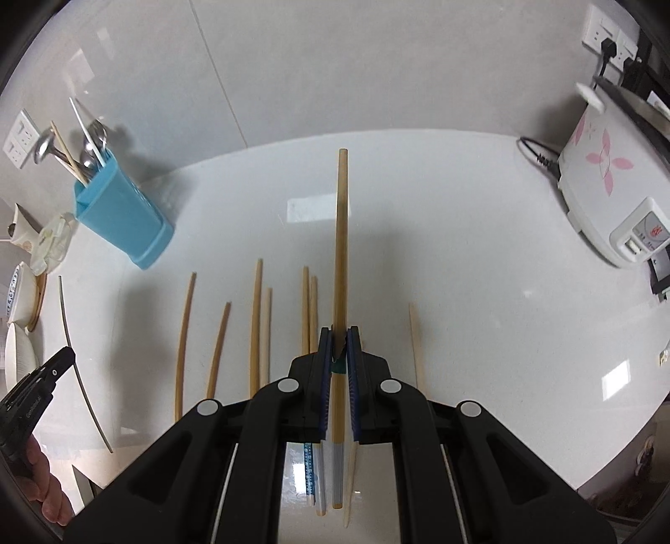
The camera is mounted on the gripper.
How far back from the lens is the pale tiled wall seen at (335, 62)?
I'd say 23.9 centimetres.
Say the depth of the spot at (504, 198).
Close to 28.4 centimetres.
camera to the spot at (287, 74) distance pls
Approximately 24.8 centimetres.
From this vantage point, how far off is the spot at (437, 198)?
It's roughly 28.9 centimetres from the lens.
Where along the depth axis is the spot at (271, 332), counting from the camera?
Maybe 24.1 centimetres.
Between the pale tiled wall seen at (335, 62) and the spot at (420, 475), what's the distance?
Approximately 36.2 centimetres.
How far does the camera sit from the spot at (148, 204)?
Somewhere near 26.0 centimetres.
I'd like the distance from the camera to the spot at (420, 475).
Depth: 4.0 centimetres.
